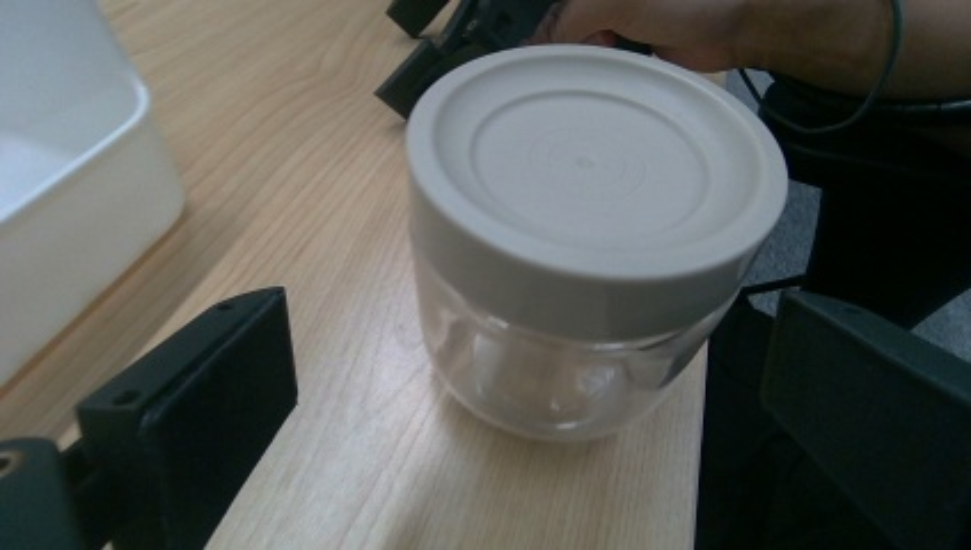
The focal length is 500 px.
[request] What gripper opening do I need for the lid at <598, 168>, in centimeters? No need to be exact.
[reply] I'd put it at 7 centimeters.
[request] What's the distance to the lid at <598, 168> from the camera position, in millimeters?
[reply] Looks like 109 millimeters.
